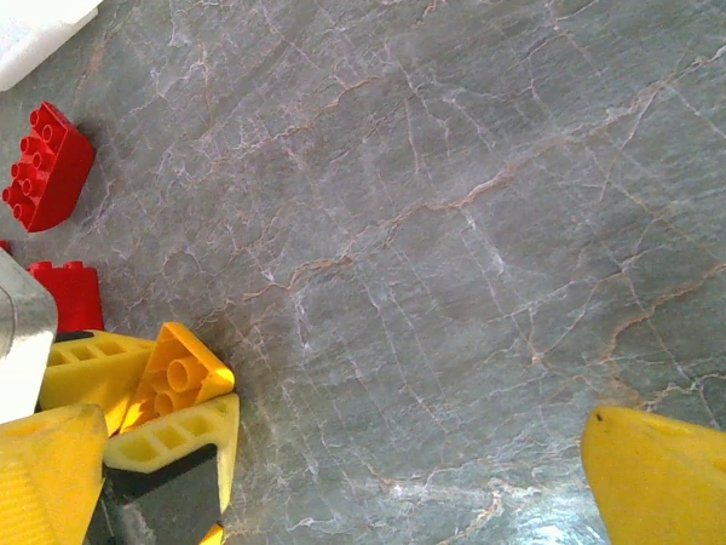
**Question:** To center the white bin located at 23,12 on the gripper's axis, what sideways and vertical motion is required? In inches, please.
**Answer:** left: 5.8, up: 3.0

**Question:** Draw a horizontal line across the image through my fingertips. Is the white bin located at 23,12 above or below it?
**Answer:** above

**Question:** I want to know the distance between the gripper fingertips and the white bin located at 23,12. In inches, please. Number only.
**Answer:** 9.5

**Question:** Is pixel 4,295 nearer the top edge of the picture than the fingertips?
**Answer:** yes

